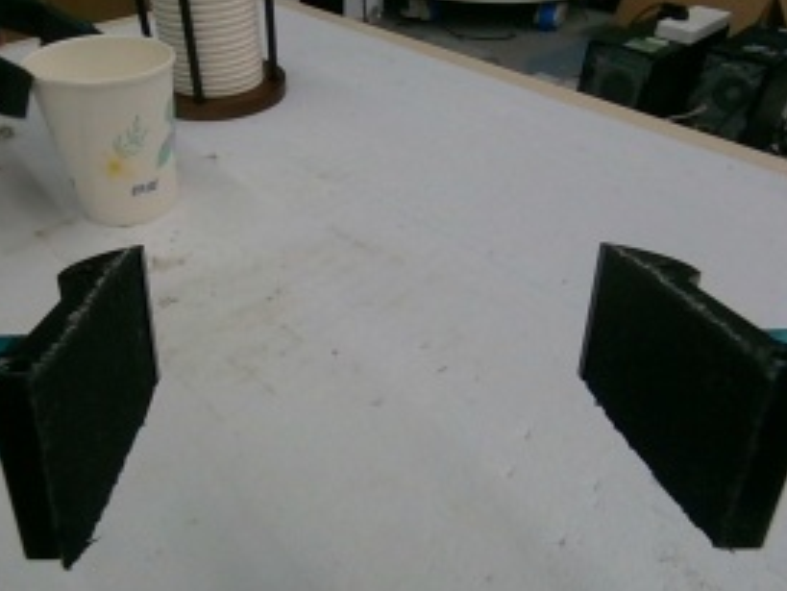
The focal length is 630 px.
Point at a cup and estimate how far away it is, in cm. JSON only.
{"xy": [113, 128], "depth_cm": 29.9}
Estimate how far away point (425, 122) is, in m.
0.43
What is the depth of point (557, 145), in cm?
40.5
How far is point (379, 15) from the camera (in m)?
2.68
